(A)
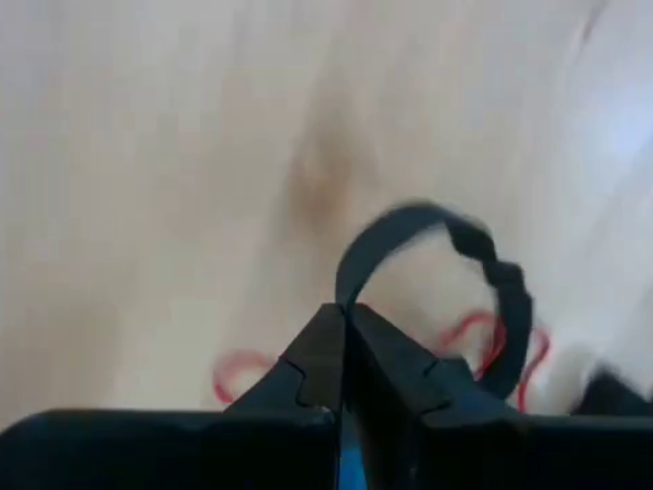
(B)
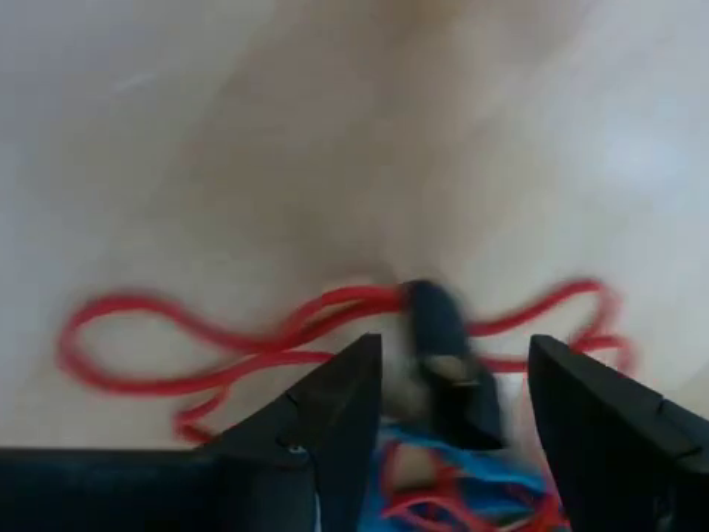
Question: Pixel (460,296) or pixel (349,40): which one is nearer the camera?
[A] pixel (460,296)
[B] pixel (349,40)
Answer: B

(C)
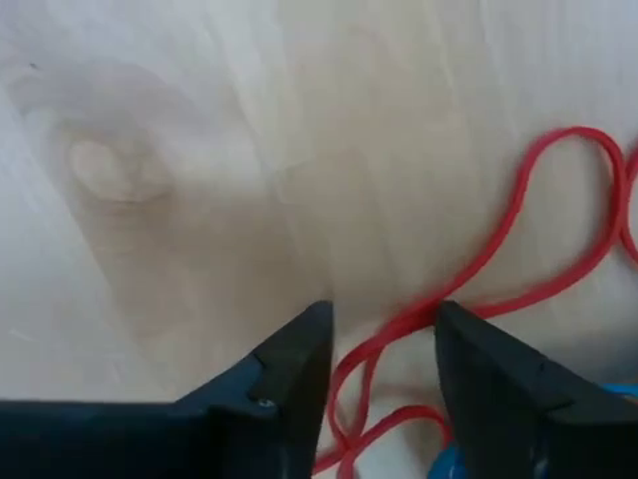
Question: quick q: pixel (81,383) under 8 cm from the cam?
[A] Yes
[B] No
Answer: B

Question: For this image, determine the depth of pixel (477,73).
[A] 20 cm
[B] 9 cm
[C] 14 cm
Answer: B

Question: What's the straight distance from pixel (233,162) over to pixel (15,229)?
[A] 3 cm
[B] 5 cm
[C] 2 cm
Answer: B

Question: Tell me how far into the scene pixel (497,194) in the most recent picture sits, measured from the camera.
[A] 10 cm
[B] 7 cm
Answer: A

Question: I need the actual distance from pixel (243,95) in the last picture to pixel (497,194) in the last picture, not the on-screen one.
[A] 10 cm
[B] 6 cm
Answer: B

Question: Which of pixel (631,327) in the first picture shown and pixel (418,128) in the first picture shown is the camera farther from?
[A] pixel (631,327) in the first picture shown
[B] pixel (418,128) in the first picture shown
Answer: A

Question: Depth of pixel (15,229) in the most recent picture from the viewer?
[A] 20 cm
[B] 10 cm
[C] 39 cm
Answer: B

